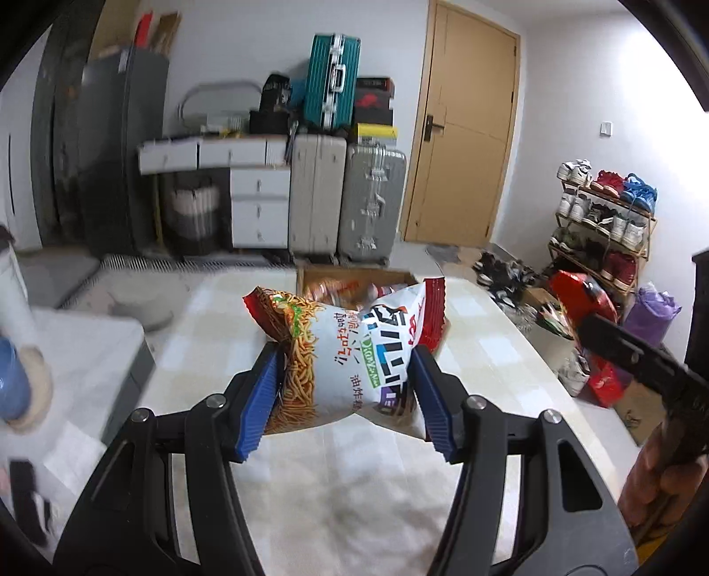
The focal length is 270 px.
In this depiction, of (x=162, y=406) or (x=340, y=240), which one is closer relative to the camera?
(x=162, y=406)

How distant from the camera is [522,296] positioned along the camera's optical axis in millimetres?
1581

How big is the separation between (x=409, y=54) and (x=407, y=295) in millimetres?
2549

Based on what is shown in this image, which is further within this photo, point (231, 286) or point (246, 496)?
point (231, 286)

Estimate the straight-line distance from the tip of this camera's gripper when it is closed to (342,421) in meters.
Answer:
0.25

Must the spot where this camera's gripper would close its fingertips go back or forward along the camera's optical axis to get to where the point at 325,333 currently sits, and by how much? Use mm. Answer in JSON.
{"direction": "back", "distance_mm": 30}

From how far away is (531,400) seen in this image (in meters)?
0.36

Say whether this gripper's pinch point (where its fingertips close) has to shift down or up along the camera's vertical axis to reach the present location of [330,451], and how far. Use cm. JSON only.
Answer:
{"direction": "down", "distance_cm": 17.3}

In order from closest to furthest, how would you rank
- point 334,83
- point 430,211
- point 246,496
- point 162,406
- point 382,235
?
1. point 246,496
2. point 162,406
3. point 334,83
4. point 382,235
5. point 430,211

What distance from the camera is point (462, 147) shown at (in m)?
2.19

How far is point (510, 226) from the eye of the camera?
99.73 inches

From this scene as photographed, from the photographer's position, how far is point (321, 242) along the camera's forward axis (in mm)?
1885

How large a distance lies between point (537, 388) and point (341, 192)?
1.62 metres

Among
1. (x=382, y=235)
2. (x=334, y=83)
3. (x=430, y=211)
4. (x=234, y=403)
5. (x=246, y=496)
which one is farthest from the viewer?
(x=430, y=211)

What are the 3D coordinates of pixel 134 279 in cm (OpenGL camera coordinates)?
(-140.2, 0.2, -140.8)

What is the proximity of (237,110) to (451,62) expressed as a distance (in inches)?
75.99

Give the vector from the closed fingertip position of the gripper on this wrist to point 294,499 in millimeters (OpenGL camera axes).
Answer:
(-55, -202, -89)

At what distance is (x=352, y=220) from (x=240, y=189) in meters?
0.79

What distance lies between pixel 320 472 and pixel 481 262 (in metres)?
2.38

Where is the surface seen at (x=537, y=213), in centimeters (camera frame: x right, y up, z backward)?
(184.6, 63.6, -210.9)

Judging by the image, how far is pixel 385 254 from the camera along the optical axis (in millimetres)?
1996

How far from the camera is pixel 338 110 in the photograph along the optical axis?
156.8 cm

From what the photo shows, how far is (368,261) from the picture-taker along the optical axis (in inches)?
78.83

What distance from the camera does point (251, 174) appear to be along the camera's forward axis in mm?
1578

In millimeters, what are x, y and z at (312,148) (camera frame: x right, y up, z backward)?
(-214, 824, -1563)

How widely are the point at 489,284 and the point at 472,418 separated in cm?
214.3

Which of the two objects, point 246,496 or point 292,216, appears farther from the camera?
point 292,216
